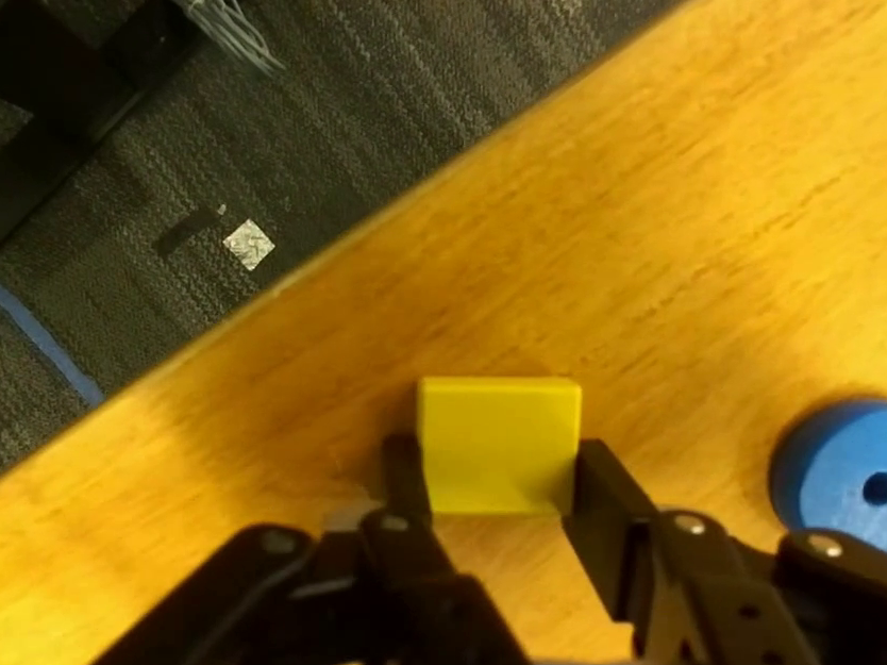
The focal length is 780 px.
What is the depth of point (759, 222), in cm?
16.3
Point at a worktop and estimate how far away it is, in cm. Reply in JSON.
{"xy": [162, 456], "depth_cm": 16.6}
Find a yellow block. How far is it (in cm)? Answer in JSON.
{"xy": [500, 447], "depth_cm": 15.6}
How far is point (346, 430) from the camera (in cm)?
16.7
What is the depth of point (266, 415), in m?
0.165
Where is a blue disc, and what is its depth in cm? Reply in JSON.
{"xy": [853, 469], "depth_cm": 16.7}
